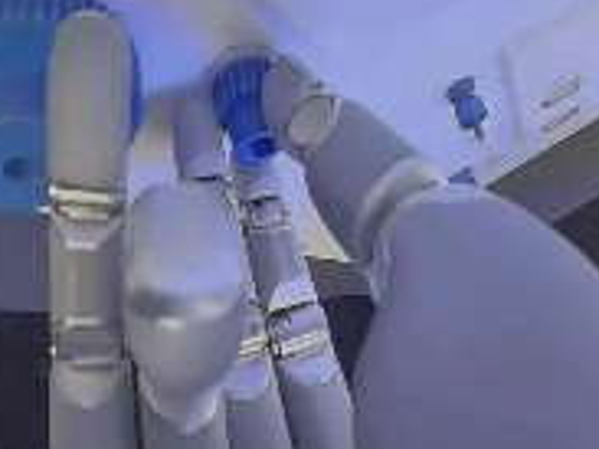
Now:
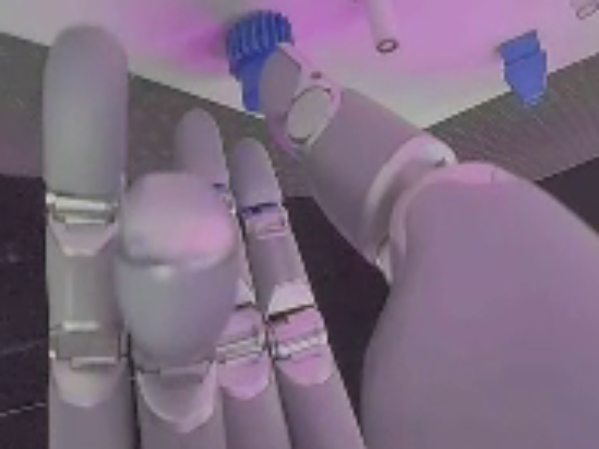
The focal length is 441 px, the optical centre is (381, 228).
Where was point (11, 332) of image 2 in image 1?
[42, 439]
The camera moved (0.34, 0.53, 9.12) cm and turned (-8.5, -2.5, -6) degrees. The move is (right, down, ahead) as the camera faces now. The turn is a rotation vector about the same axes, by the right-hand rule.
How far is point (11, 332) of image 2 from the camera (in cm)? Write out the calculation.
Same point in image 1: (42, 439)
Lens distortion: too large to triangulate
Estimated depth ≈ 45.8 cm
